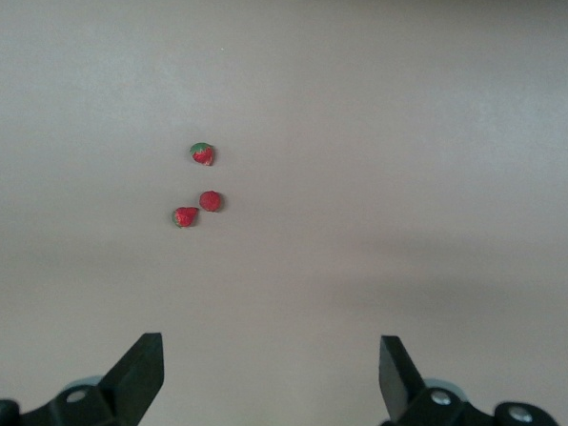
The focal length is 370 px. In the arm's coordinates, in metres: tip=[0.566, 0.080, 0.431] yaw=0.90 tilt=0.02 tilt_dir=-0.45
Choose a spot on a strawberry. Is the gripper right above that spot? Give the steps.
Strawberry: at (203, 152)
Spot straight below the gripper: (288, 209)
Offset right in the picture ≈ -0.125 m
Offset up in the picture ≈ 0.091 m
Picture right, in the arm's axes = (cos(yaw), sin(yaw)) = (cos(0.90), sin(0.90)) = (0.622, 0.783)
Picture up, in the arm's axes = (-sin(yaw), cos(yaw)) = (-0.783, 0.622)
Move = offset right × picture right + offset up × picture up = -0.125 × (0.622, 0.783) + 0.091 × (-0.783, 0.622) = (-0.149, -0.041) m
Goal = tip + move = (0.566, 0.080) + (-0.149, -0.041) = (0.417, 0.039) m
Distance to move = √((-0.149)² + (-0.041)²) = 0.155 m
Lined up (within 0.02 m)? 0.155 ≥ 0.02, so no
